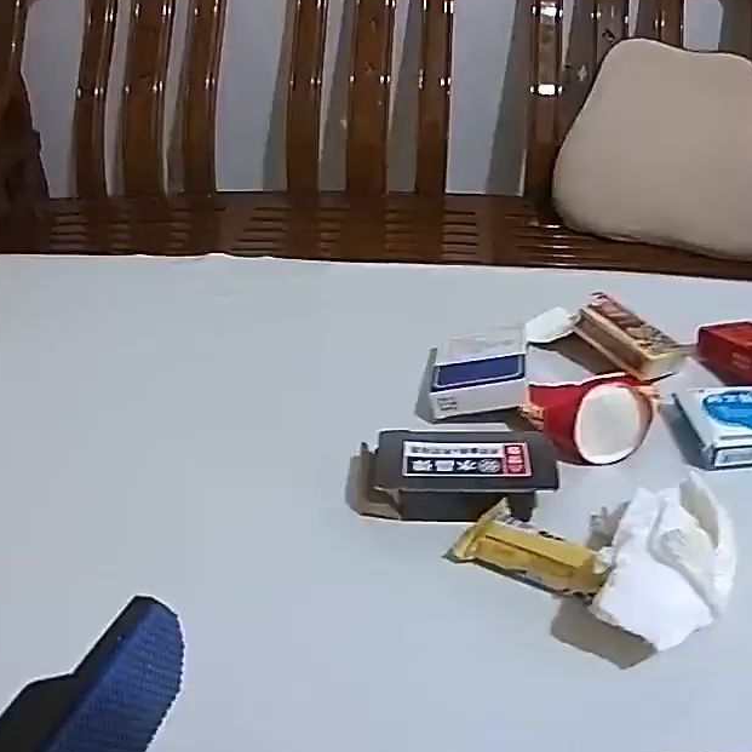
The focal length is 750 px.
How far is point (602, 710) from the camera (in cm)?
30.5
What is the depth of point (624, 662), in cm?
32.7
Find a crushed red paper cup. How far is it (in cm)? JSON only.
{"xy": [596, 420], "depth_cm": 42.5}
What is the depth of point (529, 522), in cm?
39.9
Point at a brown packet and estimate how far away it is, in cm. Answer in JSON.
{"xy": [626, 329], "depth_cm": 50.5}
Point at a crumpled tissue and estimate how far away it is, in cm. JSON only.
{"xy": [662, 566], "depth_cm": 32.5}
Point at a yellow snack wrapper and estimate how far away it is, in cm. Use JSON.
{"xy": [529, 554], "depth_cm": 35.0}
